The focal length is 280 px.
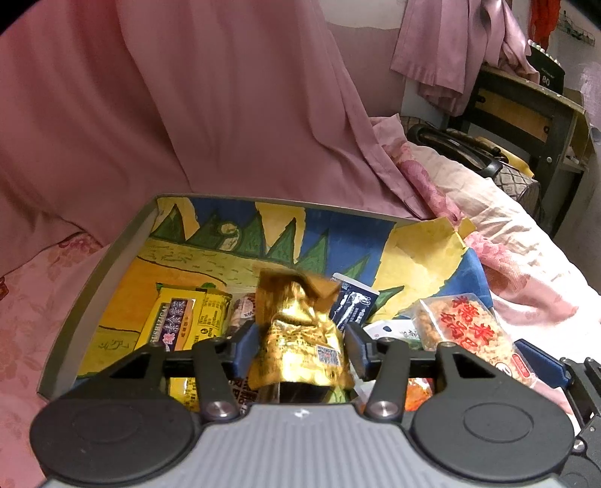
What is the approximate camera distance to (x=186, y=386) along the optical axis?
125 millimetres

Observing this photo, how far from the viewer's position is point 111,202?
1.073 feet

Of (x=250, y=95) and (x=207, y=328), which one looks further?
(x=250, y=95)

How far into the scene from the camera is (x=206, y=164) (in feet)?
1.348

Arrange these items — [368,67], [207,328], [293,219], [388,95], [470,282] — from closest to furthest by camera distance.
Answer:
[207,328] → [470,282] → [293,219] → [368,67] → [388,95]

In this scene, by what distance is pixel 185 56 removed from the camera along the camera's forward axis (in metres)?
0.286

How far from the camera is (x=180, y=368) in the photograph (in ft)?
0.278

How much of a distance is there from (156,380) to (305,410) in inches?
1.70

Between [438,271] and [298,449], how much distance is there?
0.274 meters

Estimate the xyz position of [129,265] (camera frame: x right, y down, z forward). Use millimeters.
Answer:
(-182, 5, 251)

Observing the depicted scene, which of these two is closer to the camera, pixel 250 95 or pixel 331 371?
pixel 331 371

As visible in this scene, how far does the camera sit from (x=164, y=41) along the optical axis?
24.8 centimetres

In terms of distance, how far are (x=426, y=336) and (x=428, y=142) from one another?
0.464 meters

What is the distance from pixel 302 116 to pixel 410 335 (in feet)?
1.158

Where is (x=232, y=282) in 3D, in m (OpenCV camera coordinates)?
(-0.066, 0.020, 0.257)

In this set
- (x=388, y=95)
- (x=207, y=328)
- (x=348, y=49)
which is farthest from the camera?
(x=388, y=95)

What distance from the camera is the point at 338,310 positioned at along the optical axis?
0.758ft

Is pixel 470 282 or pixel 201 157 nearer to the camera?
pixel 470 282

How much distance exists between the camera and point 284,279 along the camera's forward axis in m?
0.164

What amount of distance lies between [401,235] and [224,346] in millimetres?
255

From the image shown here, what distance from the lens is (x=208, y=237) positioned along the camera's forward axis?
0.963 feet

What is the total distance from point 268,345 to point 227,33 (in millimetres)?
427

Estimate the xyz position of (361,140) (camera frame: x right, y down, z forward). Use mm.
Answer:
(94, -192, 409)
